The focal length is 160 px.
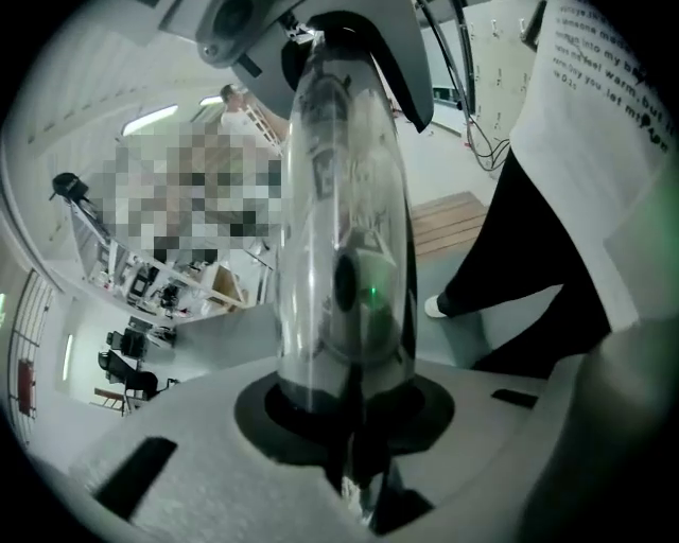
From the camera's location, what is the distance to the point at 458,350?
2.065ft

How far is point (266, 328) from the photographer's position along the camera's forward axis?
1.11m

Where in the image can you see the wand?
[345, 212]

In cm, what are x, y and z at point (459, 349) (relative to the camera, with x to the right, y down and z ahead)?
(59.2, 38.9, 63.0)

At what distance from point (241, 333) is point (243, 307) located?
0.24 meters

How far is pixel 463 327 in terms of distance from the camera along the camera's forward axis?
26.59 inches

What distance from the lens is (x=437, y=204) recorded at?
1.28 m

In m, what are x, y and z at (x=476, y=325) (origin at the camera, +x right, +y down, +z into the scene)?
(0.706, 0.281, 0.649)

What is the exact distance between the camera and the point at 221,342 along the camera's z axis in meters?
1.25

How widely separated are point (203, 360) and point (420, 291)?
6.914 ft

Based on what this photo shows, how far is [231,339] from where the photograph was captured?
1204mm

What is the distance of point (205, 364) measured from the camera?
3.978 ft

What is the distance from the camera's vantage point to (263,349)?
1.03 metres
